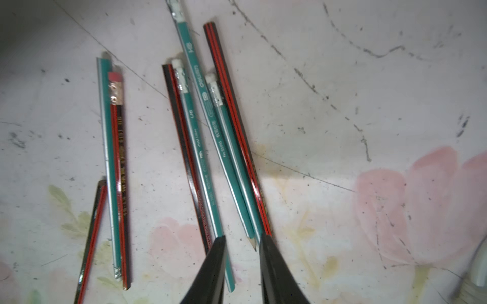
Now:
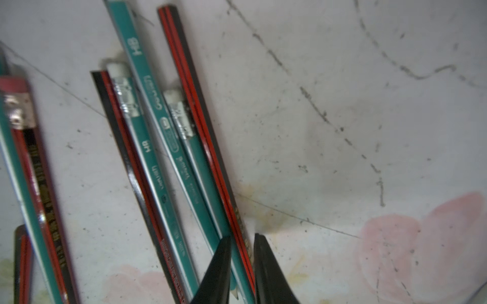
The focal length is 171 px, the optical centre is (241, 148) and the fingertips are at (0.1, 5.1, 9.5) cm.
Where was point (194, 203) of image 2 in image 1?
[223, 156]
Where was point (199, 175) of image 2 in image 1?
[227, 134]
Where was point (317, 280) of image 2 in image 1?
[322, 235]
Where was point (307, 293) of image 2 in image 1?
[315, 249]
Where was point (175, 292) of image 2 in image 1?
[205, 242]
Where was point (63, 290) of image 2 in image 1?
[122, 238]
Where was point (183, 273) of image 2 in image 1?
[212, 221]
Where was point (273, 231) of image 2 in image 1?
[281, 185]
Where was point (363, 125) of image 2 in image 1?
[343, 94]
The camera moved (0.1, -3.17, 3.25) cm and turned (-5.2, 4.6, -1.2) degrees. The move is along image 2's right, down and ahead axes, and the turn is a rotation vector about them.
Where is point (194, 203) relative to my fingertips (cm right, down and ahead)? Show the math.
Same point in image 1: (223, 156)
Lens distortion: small
Corrected for the turn = (223, 156) rotated by (5.2, -4.6, 1.2) degrees = (209, 140)
Shift in y = 140 − 203 = -63 px
Pixels from centre = 140 − 148 = -8 px
Depth = (focal length × move down − pixels from centre × move ahead) / shift = (171 × (-3.17) − (-8) × 3.25) / (-63) = (-542.07 − (-26)) / (-63) = -516.07 / (-63) = 8.2 cm
Right of the camera ≈ -2.2 cm
Down from the camera ≈ 2.4 cm
From the fingertips = (right, down, depth) − fingertips = (-2.2, 2.4, 8.2) − (0.1, 5.1, 9.5) = (-2.3, -2.7, -1.3) cm
Between the fingers? no
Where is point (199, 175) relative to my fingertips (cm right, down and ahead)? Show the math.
Same point in image 1: (227, 134)
Lens distortion: small, but non-square pixels can throw off triangulation
Depth ≈ 8.1 cm
Right of the camera = (x − centre x) × depth / focal length = (199 − 241) × 8.1 / 171 = -2.0 cm
Down from the camera = (y − centre y) × depth / focal length = (175 − 148) × 8.1 / 171 = 1.3 cm
From the fingertips = (right, down, depth) − fingertips = (-2.0, 1.3, 8.1) − (0.1, 5.1, 9.5) = (-2.1, -3.8, -1.4) cm
Between the fingers? no
